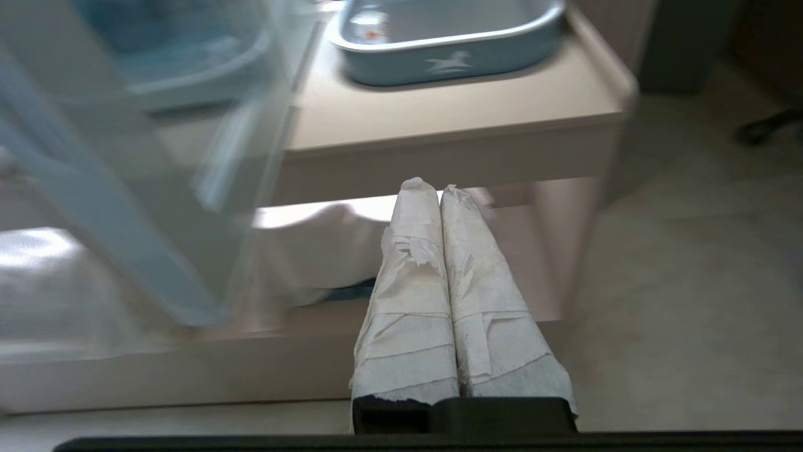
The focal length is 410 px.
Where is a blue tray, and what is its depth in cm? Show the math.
Location: (448, 43)
Edges: (332, 43), (559, 43)
Apparent size = 559 - 332 = 227 px
True size: about 32.6 cm
Depth = focal length * true size / apparent size = 410 * 32.6 / 227 = 58.9 cm
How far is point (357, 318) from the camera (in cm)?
89.3
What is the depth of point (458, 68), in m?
0.571
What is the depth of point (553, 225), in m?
0.831
